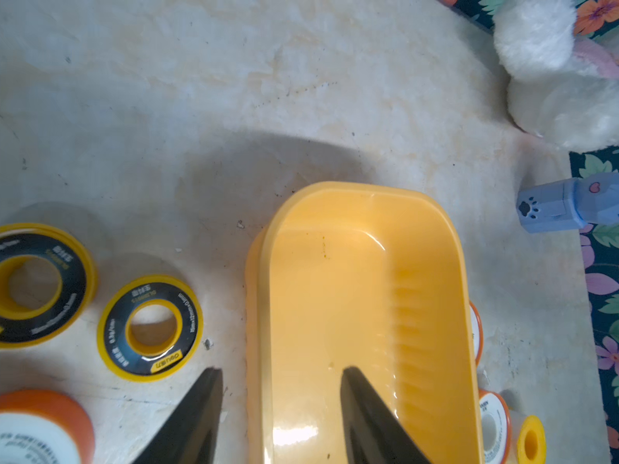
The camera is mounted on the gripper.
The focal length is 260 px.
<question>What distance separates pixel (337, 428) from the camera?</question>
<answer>The depth is 0.205 m.</answer>
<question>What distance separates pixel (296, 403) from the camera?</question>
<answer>The depth is 0.190 m.</answer>
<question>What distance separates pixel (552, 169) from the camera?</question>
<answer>The depth is 0.465 m.</answer>
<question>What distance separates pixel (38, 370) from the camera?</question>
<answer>The depth is 0.127 m.</answer>
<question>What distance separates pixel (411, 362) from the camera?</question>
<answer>The depth is 0.227 m.</answer>
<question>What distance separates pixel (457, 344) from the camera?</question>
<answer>The depth is 0.203 m.</answer>
